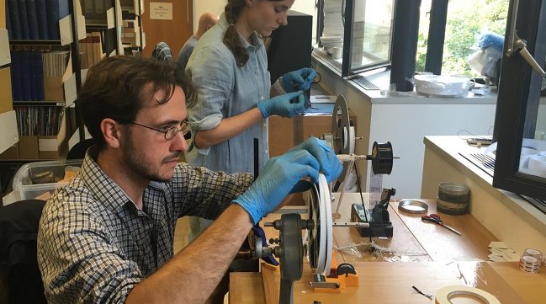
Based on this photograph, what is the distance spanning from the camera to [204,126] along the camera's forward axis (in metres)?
1.78

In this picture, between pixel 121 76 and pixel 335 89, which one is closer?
pixel 121 76

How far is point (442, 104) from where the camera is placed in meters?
2.85

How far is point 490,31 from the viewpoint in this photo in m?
3.01

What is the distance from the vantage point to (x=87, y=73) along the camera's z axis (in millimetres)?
1228

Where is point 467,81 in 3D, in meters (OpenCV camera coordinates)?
(1.02, -0.37, 2.86)

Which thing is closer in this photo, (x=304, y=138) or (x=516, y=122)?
(x=516, y=122)

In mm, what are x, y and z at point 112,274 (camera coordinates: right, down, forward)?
(-277, 212, 914)

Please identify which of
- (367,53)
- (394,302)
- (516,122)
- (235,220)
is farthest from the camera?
(367,53)

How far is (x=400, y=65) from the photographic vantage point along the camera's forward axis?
10.4 ft

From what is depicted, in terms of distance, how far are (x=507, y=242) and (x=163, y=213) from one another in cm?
108

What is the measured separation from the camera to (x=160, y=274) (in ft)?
3.10

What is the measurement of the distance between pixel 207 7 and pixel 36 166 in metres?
4.29

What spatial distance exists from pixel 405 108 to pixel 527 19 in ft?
4.17

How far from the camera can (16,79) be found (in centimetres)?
304

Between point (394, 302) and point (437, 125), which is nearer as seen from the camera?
point (394, 302)

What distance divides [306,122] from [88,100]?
2210 millimetres

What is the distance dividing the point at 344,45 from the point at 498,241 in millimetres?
2114

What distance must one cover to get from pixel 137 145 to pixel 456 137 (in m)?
1.59

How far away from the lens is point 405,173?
2.96 meters

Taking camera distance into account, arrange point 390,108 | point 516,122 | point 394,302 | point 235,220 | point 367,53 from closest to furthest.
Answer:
point 235,220 → point 394,302 → point 516,122 → point 390,108 → point 367,53

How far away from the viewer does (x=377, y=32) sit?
391 centimetres

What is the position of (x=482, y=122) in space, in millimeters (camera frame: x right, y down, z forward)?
(1106, -156, 2877)
